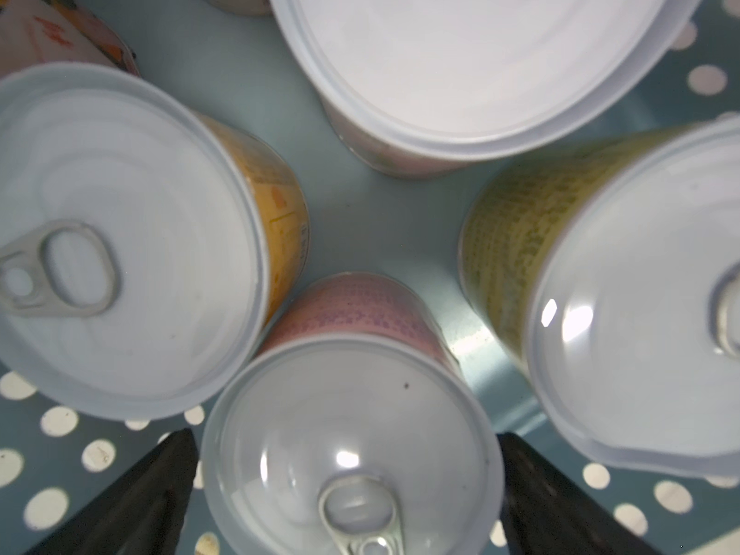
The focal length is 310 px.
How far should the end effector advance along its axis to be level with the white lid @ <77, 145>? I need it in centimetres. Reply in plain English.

Along the gripper's pointing direction, the white lid @ <77, 145> lies ahead of the fingertips by 0.7 cm.

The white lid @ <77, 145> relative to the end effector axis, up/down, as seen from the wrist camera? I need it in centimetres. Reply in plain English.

In the eye-in-hand camera, the up/down gap between the gripper's aim and the white lid @ <77, 145> is 8.1 cm up.

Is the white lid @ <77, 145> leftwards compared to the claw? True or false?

true

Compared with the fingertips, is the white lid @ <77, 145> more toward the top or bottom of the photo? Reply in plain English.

The white lid @ <77, 145> is nearer the top of the photo than the fingertips.

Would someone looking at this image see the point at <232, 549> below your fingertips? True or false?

True.

